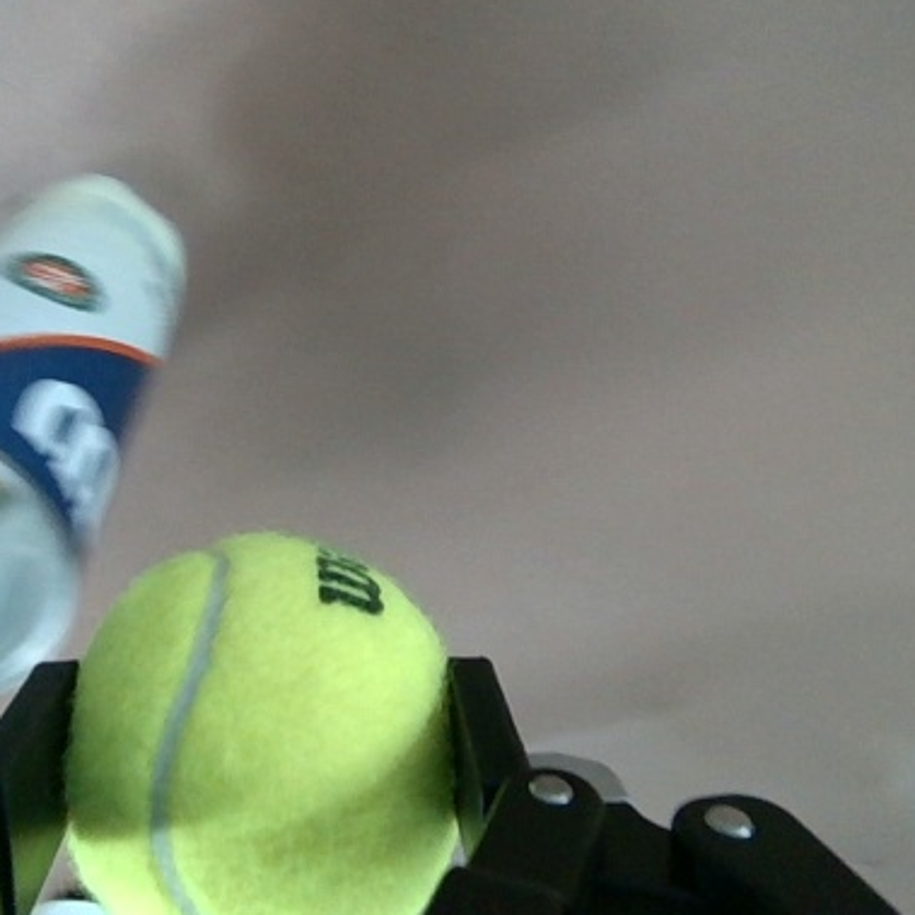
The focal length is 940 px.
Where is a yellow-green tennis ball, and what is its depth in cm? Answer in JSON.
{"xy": [261, 752], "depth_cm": 12.5}
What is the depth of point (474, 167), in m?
0.412
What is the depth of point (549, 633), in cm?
55.0
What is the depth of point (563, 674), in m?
0.565
